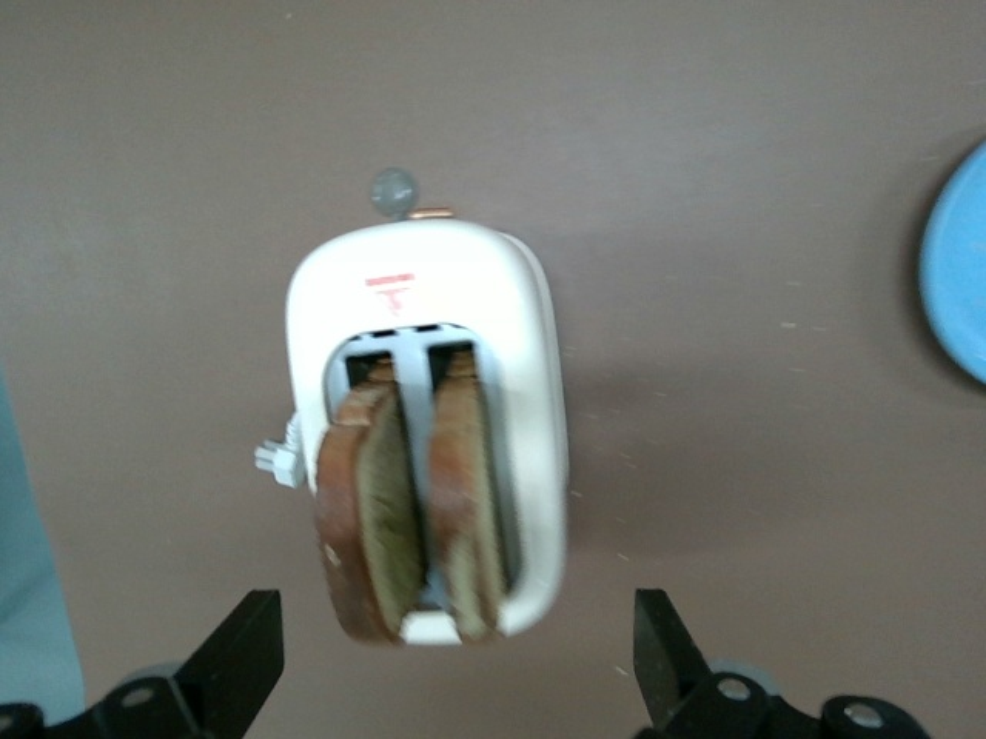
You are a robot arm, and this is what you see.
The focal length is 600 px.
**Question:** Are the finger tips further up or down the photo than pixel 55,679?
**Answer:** up

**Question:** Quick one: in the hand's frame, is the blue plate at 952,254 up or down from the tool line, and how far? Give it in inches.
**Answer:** 4.9 in up

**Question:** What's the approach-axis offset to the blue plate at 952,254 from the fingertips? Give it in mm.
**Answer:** 249 mm

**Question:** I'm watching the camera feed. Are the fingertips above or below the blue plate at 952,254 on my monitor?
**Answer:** below

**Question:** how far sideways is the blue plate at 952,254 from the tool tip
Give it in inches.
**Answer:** 12.5 in to the right

